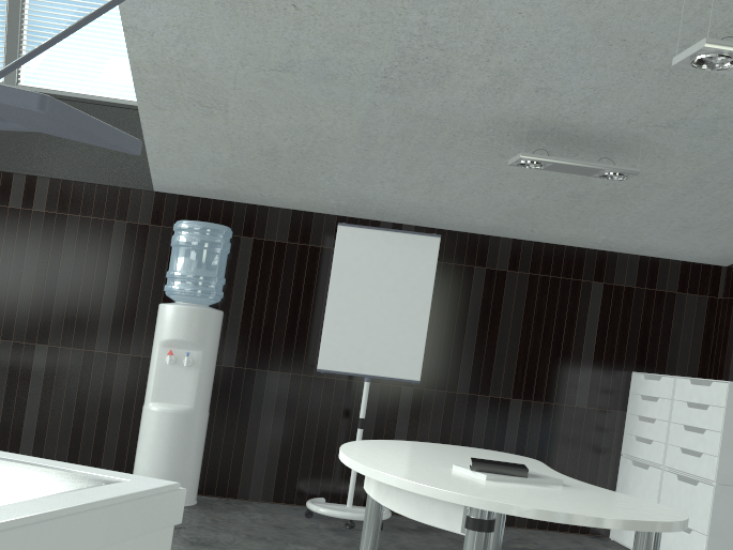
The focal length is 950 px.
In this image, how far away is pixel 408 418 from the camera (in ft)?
21.2

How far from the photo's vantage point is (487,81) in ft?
14.1

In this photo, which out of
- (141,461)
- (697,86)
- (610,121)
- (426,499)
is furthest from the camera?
(141,461)

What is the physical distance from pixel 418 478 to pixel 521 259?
3.97 meters

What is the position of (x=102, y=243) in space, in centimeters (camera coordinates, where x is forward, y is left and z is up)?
(624, 175, 21)

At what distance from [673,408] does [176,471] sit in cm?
312

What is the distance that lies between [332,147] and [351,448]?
2243 mm

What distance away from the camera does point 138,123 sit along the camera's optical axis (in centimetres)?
634

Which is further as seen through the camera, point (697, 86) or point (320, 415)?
point (320, 415)

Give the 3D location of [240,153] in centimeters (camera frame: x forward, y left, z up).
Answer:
(546, 73, 70)

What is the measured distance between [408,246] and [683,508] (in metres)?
2.29

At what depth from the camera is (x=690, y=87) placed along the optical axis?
4177 millimetres

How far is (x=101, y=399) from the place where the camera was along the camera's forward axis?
243 inches

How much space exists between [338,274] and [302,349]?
65 cm

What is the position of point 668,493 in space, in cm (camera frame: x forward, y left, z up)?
(586, -185, -135)

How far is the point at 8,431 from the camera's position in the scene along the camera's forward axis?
6076mm

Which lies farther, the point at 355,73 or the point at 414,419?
the point at 414,419

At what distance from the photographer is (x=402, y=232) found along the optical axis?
611 cm

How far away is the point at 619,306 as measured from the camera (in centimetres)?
671

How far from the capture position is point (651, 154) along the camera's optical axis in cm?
494

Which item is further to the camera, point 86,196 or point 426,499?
point 86,196

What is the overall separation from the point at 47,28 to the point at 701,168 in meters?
4.53

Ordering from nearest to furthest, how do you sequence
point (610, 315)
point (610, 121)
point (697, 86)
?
1. point (697, 86)
2. point (610, 121)
3. point (610, 315)
